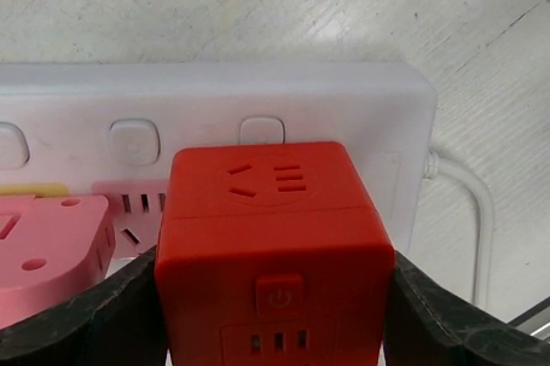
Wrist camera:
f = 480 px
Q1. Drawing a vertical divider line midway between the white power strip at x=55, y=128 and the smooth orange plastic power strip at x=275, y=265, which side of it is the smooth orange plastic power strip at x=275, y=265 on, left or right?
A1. right

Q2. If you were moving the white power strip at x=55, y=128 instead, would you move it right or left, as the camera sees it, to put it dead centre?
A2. right

